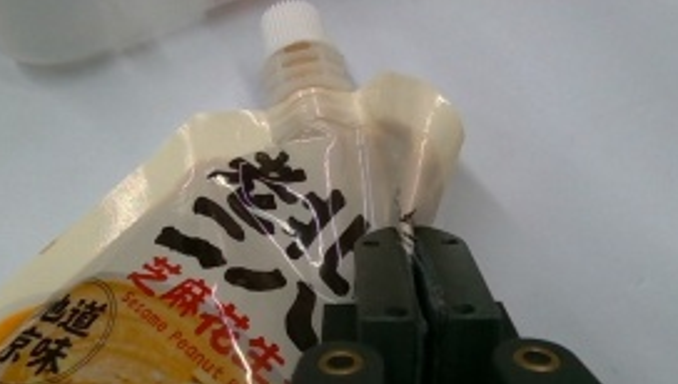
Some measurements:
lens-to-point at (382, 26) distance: 16.6 cm.
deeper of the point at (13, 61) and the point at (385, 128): The point at (13, 61).
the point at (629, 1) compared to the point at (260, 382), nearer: The point at (260, 382).
